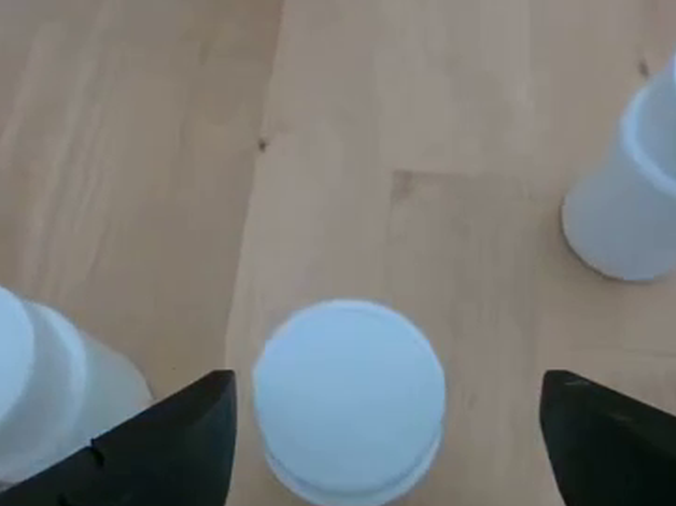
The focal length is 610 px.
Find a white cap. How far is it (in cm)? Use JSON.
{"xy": [348, 368], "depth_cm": 11.8}
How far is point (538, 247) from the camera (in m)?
0.210
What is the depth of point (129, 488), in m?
0.064
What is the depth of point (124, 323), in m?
0.204
